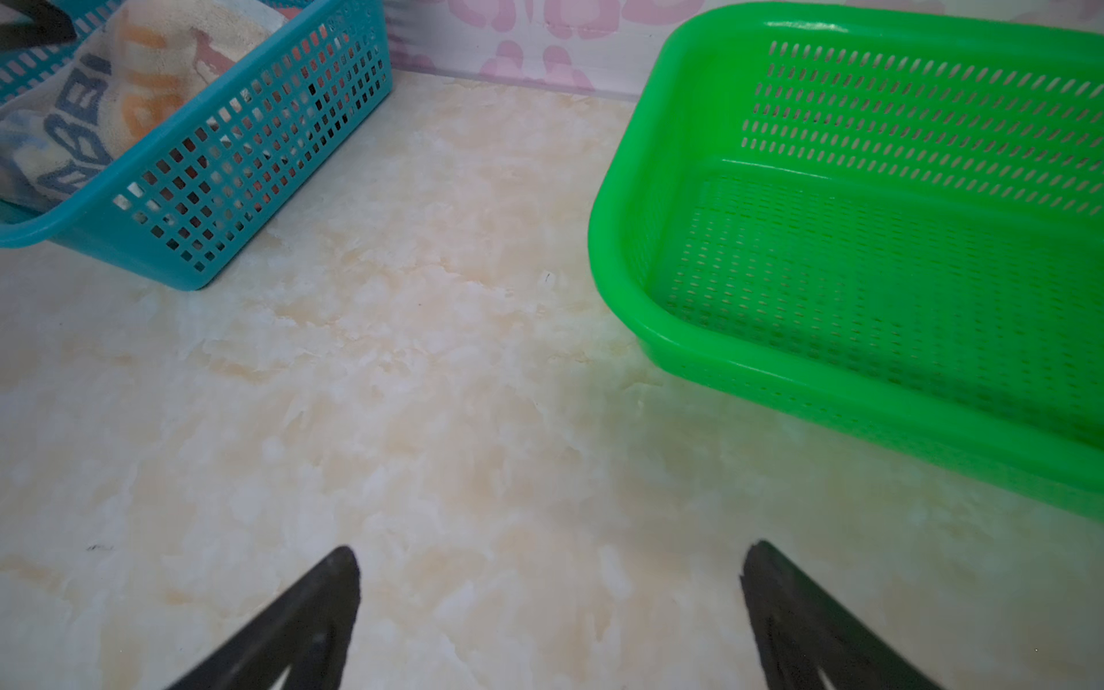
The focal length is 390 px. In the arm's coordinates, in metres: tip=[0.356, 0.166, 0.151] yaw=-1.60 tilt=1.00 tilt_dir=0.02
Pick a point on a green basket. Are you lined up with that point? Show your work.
Green basket: at (896, 120)
Spot straight below the gripper: (564, 577)
Gap right in the image ≈ 0.245 m
Gap up in the image ≈ 0.259 m
Image right, in the arm's axes = (cos(yaw), sin(yaw)) = (cos(-1.60), sin(-1.60)) = (-0.029, -1.000)
Image up, in the arm's axes = (-sin(yaw), cos(yaw)) = (1.000, -0.029)
Move = gap right × image right + gap up × image up = 0.245 × (-0.029, -1.000) + 0.259 × (1.000, -0.029) = (0.252, -0.253) m
Target = tip + move = (0.356, 0.166) + (0.252, -0.253) = (0.608, -0.087) m
Length of the move = √(0.252² + (-0.253)²) = 0.357 m
Lined up (within 0.02 m)? 0.357 ≥ 0.02, so no
